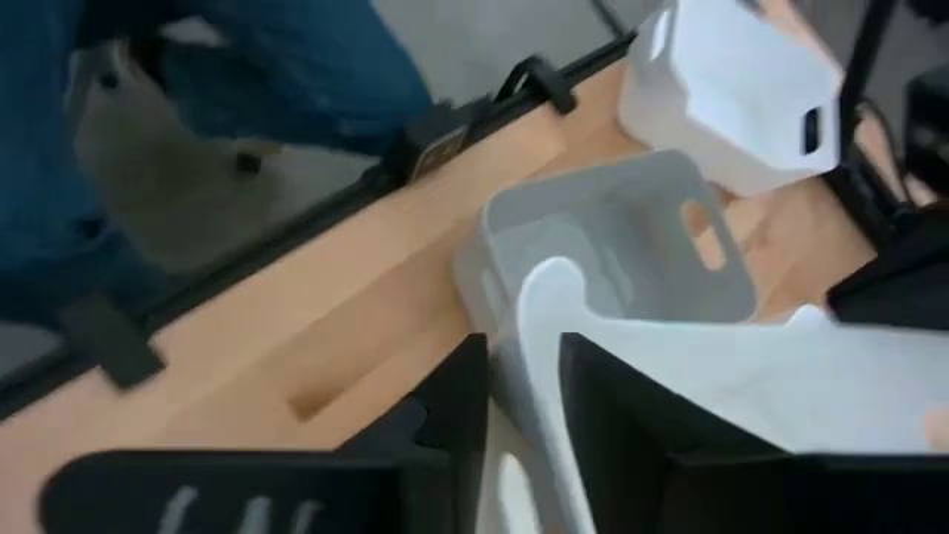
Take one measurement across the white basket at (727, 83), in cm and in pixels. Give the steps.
True size ≈ 21.6 cm
Opposite edges: (635, 40), (839, 156)
Size in pixels = √((839 − 635)² + (156 − 40)²) = 235 px
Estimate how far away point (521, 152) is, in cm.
40.3
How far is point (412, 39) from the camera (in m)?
1.393
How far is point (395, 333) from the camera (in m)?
0.318
